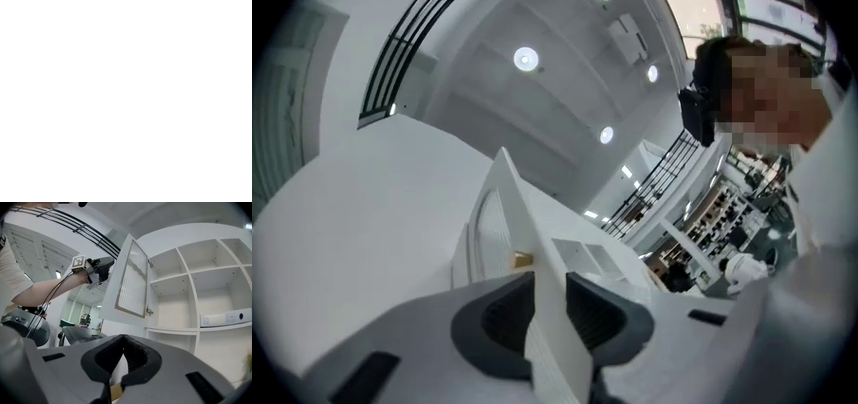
Compute the depth of the cabinet door at pixel [132, 280] in camera coordinates. Round it.

About 33 cm

Let me know whether the spot at [106, 268] is farther from the camera than 73 cm. (Y/N)

N

Any idea how far the spot at [149, 345] is from the cabinet door at pixel [132, 280]? Round it.

About 31 cm

Need depth of the spot at [119, 267] from the camera. Round it.

About 28 cm

Kindly provide the distance between the spot at [102, 316] and the spot at [132, 341]. Round it.

About 15 cm

